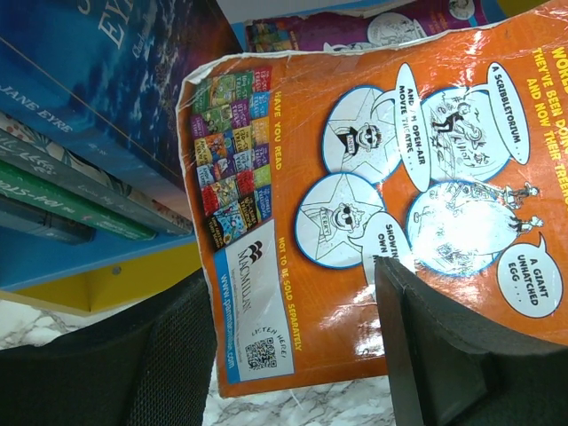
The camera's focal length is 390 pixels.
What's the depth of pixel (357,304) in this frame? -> Approximately 141 mm.
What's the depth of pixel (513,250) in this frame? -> Approximately 134 mm.
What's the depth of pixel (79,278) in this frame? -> Approximately 409 mm.
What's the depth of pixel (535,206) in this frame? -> Approximately 134 mm.
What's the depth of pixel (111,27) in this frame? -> Approximately 190 mm.
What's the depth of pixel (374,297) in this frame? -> Approximately 141 mm.
